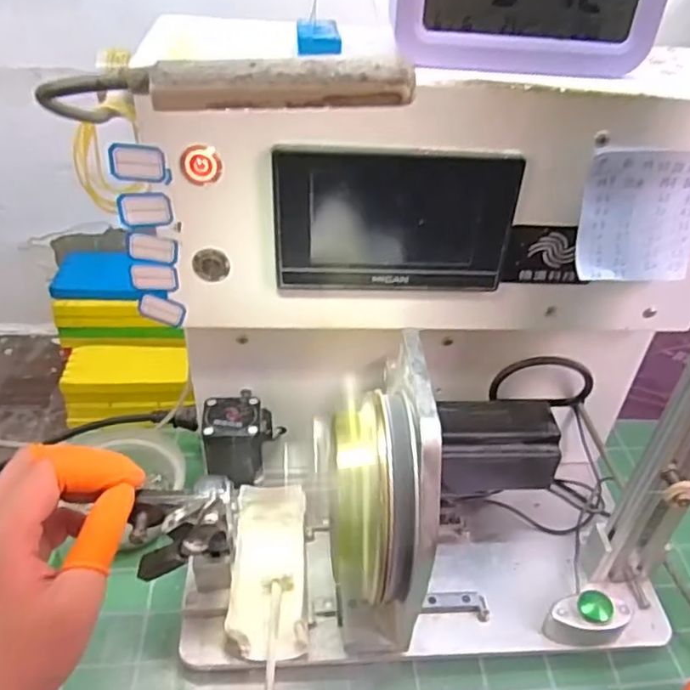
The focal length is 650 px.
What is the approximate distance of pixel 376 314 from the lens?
421 mm

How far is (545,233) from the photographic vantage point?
386mm

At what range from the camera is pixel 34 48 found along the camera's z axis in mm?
566

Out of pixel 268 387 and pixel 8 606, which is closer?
pixel 8 606

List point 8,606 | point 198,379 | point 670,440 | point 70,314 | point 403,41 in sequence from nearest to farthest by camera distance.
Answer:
1. point 8,606
2. point 403,41
3. point 670,440
4. point 198,379
5. point 70,314

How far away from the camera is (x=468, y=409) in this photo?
18.36 inches

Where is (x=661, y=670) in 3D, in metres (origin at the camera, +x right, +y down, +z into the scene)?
(0.224, 0.231, 0.427)

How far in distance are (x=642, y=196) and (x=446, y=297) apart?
0.418ft

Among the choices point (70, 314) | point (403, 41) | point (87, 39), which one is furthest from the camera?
point (70, 314)

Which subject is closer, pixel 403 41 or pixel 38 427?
pixel 403 41

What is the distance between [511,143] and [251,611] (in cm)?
34.0

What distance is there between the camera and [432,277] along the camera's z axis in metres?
0.399

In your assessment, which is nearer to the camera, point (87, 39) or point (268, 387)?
point (268, 387)

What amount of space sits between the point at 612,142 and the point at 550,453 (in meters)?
0.209

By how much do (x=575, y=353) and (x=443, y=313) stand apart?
0.143 metres

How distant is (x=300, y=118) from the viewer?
1.138 feet

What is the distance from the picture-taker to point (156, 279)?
15.51 inches

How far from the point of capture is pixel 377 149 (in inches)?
13.81

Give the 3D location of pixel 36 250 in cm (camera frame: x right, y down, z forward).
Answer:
(-30.5, -9.1, 66.9)

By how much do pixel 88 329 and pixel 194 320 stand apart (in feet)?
0.880

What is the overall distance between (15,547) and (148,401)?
28.5 centimetres

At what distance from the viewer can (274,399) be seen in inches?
19.53

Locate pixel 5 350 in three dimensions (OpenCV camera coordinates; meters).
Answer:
(-0.353, 0.009, 0.694)
